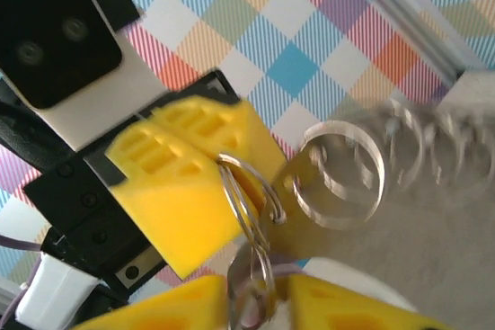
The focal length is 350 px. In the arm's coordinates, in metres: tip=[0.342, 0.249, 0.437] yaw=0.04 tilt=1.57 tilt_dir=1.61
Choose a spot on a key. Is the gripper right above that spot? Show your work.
Key: at (255, 315)
Spot straight below the gripper: (256, 292)
Gap right in the image ~ -0.003 m
Gap up in the image ~ -0.004 m
Image right, in the arm's axes = (cos(yaw), sin(yaw)) = (cos(0.04), sin(0.04)) = (0.999, 0.040)
Image up, in the arm's axes = (-sin(yaw), cos(yaw)) = (-0.040, 0.999)
Move = gap right * image right + gap up * image up = -0.003 * (0.999, 0.040) + (-0.004) * (-0.040, 0.999) = (-0.003, -0.004) m
Target = tip + move = (0.342, 0.249) + (-0.003, -0.004) = (0.339, 0.245) m
Distance to move = sqrt((-0.003)**2 + (-0.004)**2) = 0.005 m
Lined up (within 0.02 m)? 0.005 < 0.02, so yes
